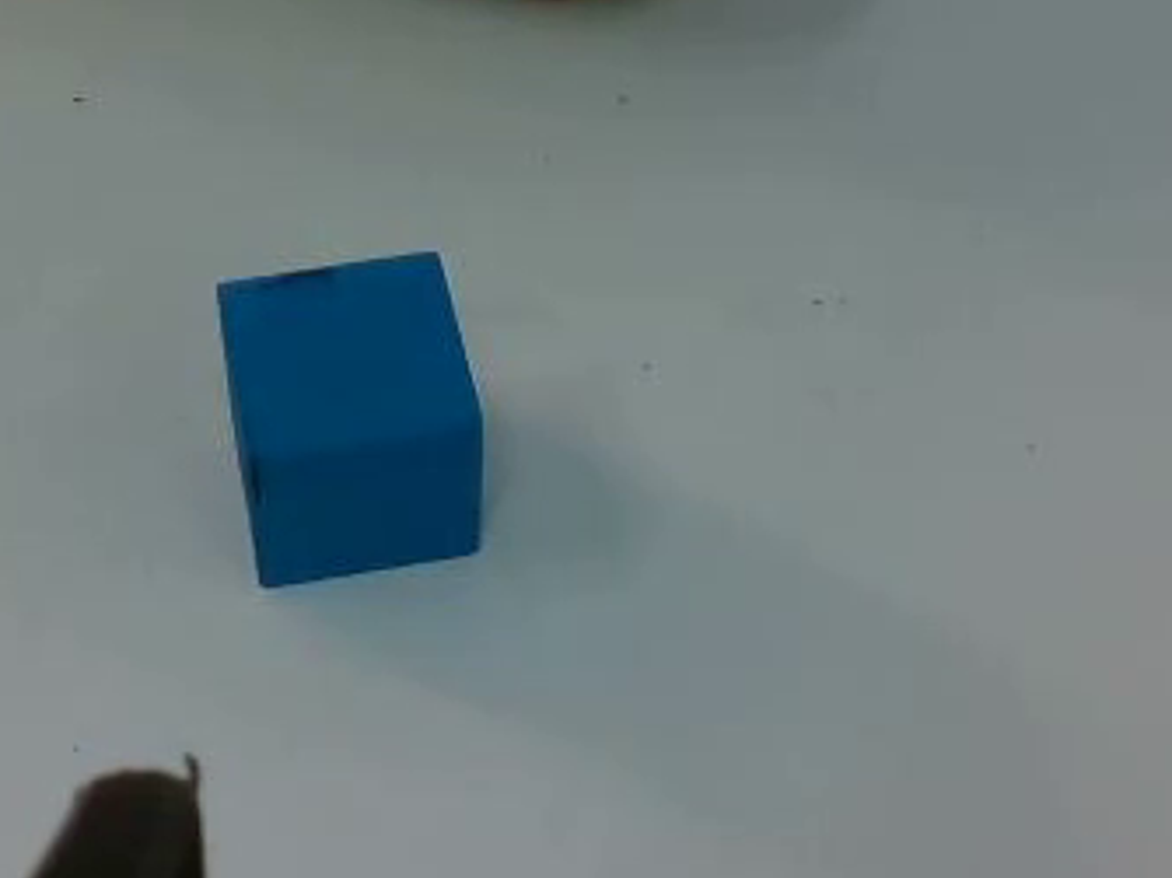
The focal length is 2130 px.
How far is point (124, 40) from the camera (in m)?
0.590
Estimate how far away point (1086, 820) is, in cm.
42.1
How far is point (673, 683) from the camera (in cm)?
44.6
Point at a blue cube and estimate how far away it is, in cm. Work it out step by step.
Location: (355, 400)
Endpoints: (332, 268), (381, 565)
Span in the image = sqrt((381 - 332)^2 + (565 - 268)^2) = 301 px
True span: about 6.6 cm
Depth = focal length * true span / span in the image = 2130 * 6.6 / 301 = 46.7 cm
